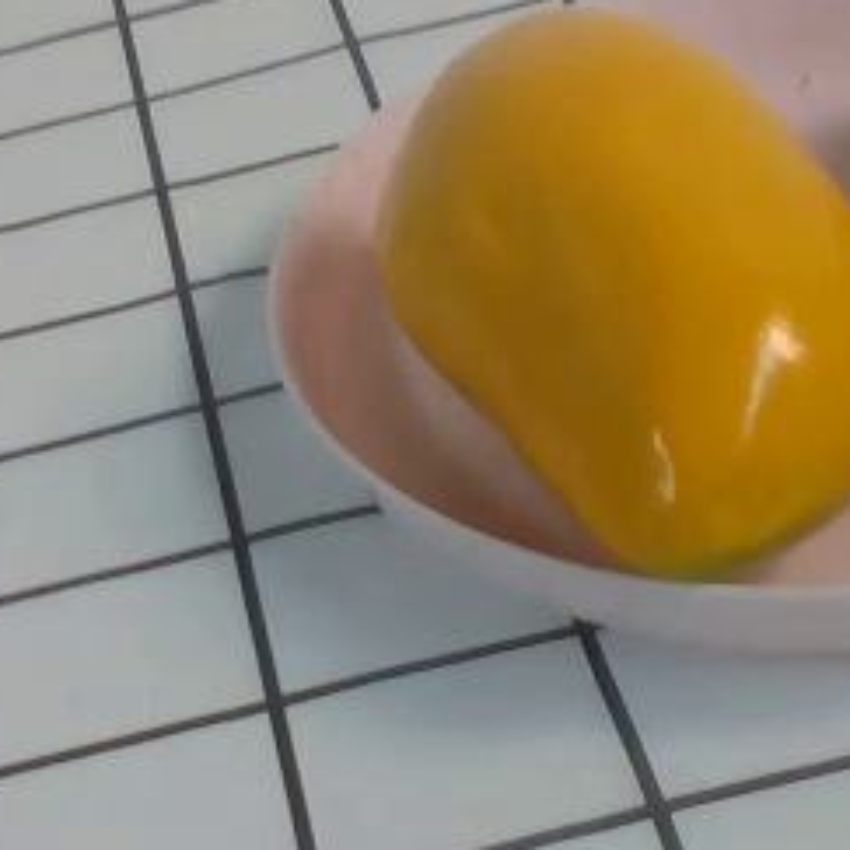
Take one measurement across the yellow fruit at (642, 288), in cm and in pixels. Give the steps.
Real span ≈ 6.0 cm
Edges: (495, 425), (800, 142)
Apparent span = √((800 − 495)² + (425 − 142)²) = 416 px
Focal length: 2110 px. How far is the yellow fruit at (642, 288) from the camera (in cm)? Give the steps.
Distance = focal length × real span / apparent span = 2110 × 6.0 / 416 = 30.4 cm
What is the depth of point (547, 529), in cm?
32.4
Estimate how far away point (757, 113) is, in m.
0.31
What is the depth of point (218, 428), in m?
0.37
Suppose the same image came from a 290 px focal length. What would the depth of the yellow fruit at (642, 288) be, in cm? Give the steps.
Distance = focal length × real span / apparent span = 290 × 6.0 / 416 = 4.2 cm
